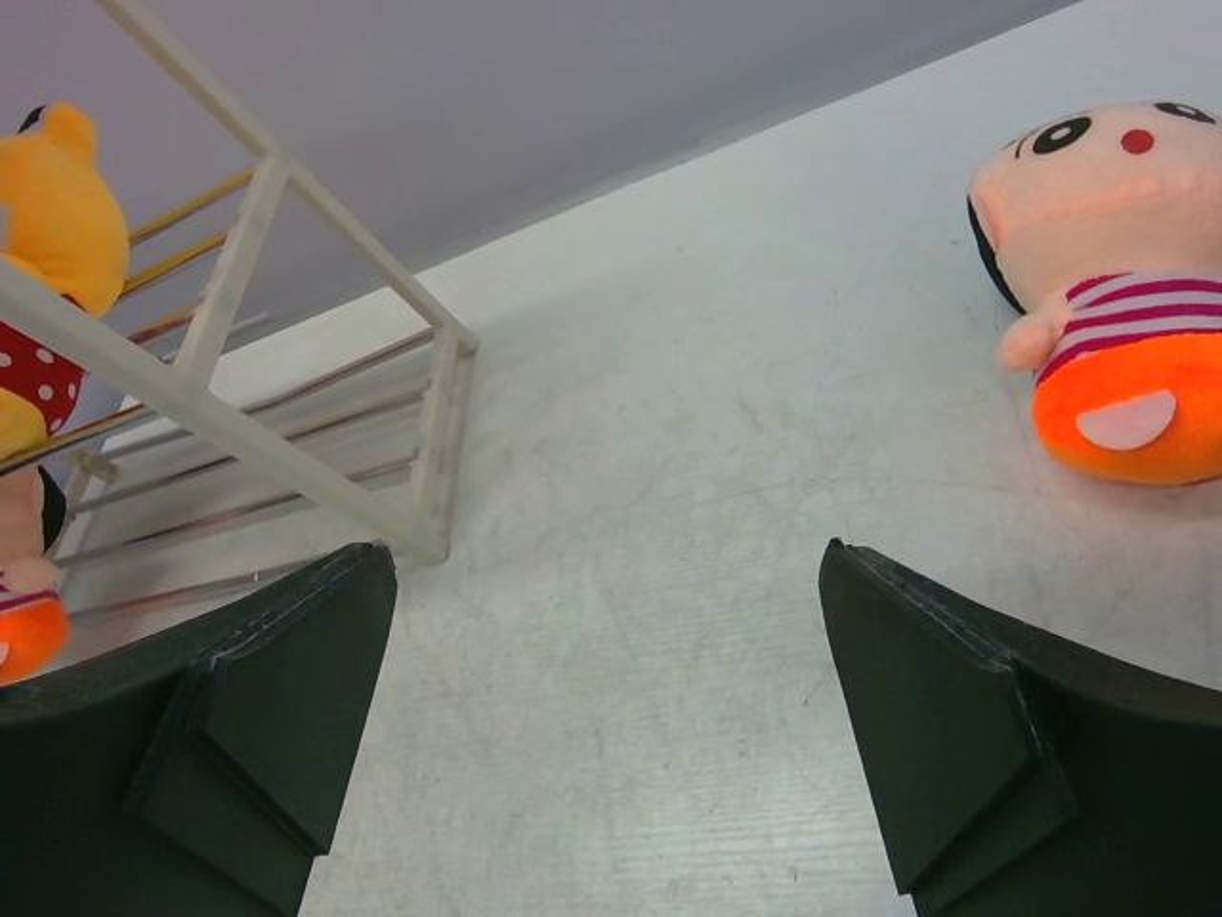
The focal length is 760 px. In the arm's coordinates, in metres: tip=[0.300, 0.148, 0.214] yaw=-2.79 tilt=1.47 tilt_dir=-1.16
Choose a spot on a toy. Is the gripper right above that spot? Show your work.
Toy: at (1096, 209)
Going straight down, the gripper lands at: (855, 757)
Gap right in the image ≈ 0.146 m
Gap up in the image ≈ 0.173 m
Image right, in the arm's axes = (cos(yaw), sin(yaw)) = (cos(-2.79), sin(-2.79)) = (-0.939, -0.344)
Image up, in the arm's axes = (-sin(yaw), cos(yaw)) = (0.344, -0.939)
Move = gap right × image right + gap up × image up = 0.146 × (-0.939, -0.344) + 0.173 × (0.344, -0.939) = (-0.078, -0.213) m
Goal = tip + move = (0.300, 0.148) + (-0.078, -0.213) = (0.222, -0.065) m
Distance to move = √((-0.078)² + (-0.213)²) = 0.227 m
Lined up (within 0.02 m)? 0.227 ≥ 0.02, so no
